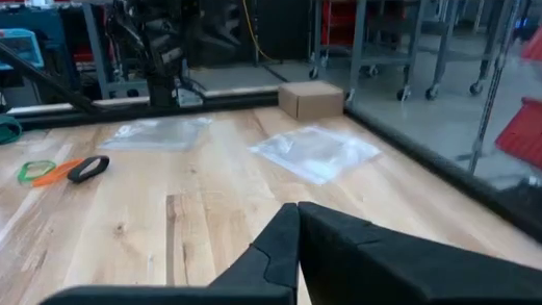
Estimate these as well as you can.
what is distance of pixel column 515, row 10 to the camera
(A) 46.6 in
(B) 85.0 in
(A) 46.6 in
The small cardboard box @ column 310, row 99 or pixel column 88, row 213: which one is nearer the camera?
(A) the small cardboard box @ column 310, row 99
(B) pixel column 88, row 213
(B) pixel column 88, row 213
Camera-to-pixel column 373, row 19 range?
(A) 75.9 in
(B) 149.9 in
(B) 149.9 in
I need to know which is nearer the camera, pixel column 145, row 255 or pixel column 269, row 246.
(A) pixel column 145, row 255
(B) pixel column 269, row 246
(B) pixel column 269, row 246
